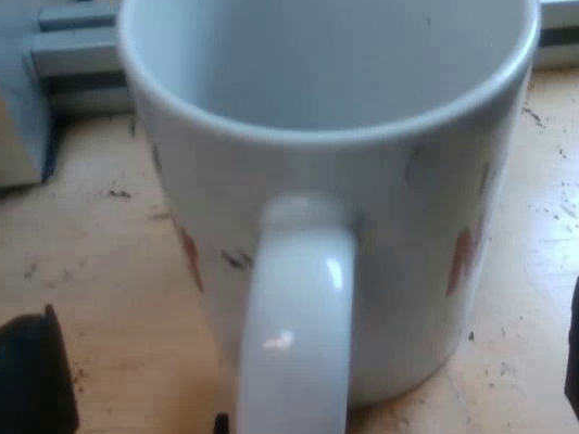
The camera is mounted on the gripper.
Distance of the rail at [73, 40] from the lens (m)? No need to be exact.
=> 0.23m
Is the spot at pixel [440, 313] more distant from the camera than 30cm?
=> no
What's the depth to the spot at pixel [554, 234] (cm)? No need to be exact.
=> 21cm
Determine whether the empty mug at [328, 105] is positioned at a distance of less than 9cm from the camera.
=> no
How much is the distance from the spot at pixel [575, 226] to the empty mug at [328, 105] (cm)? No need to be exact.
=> 9cm
